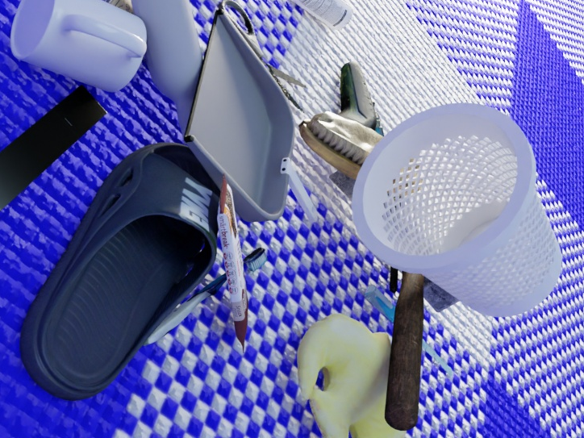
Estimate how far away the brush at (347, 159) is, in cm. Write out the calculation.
Edge pixels: (298, 128), (364, 162)
Physical span across the view ≈ 8.8 cm
Span in the image = √((364 - 298)² + (162 - 128)²) = 74 px
Focal length ≈ 740 px
Depth = focal length · physical span / span in the image = 740 · 8.8 / 74 = 88.0 cm
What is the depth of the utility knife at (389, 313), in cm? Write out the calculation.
Edge pixels: (366, 288), (453, 375)
Physical span across the view ≈ 15.0 cm
Span in the image = √((453 - 366)² + (375 - 288)²) = 123 px
Depth = focal length · physical span / span in the image = 740 · 15.0 / 123 = 90.2 cm
